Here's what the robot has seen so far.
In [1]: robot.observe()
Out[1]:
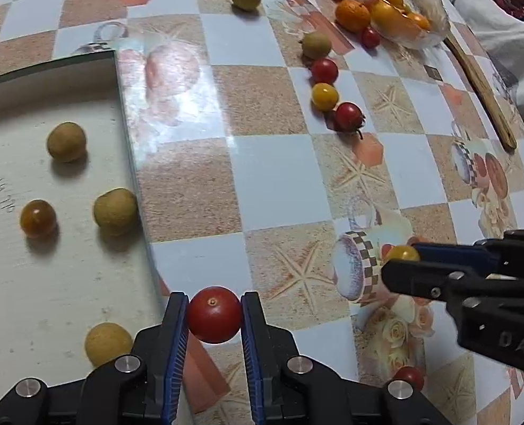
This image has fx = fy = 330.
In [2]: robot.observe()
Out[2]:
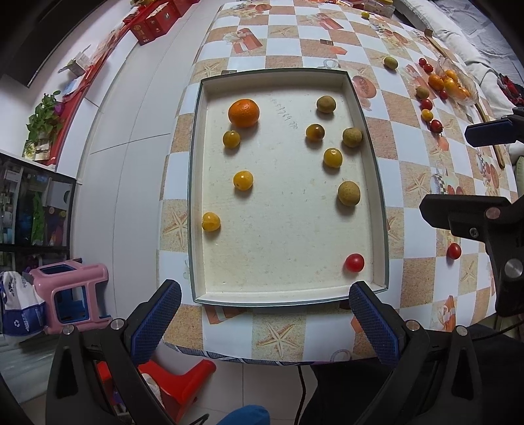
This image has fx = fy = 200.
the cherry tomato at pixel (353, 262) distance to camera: 0.201 m.
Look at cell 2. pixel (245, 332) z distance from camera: 0.215 m.
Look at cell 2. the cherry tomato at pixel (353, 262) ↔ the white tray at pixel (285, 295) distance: 0.083 m.
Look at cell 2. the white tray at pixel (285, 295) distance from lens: 0.208 m.
